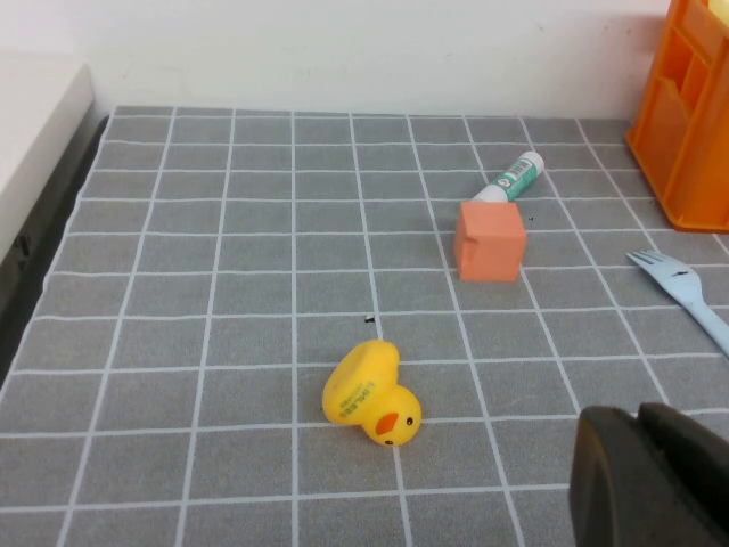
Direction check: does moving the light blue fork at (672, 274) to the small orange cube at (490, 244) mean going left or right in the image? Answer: left
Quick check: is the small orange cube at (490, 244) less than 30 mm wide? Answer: No.
